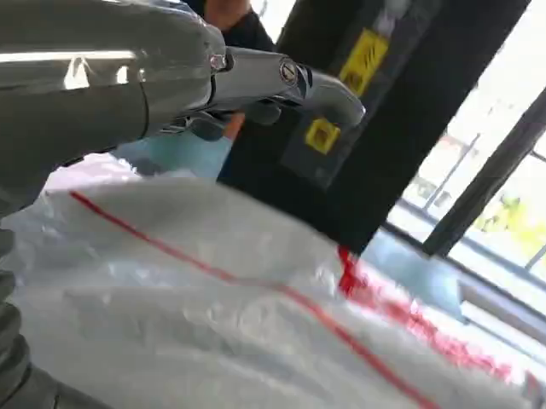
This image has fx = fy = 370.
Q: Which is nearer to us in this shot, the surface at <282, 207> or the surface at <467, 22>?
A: The surface at <467, 22>, by the look of it.
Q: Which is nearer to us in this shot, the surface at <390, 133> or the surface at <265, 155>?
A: The surface at <390, 133>, by the look of it.
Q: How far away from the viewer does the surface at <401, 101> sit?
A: 9.7 inches from the camera.
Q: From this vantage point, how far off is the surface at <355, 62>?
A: Around 10.0 inches.
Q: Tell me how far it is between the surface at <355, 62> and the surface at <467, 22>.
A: roughly 2.8 inches
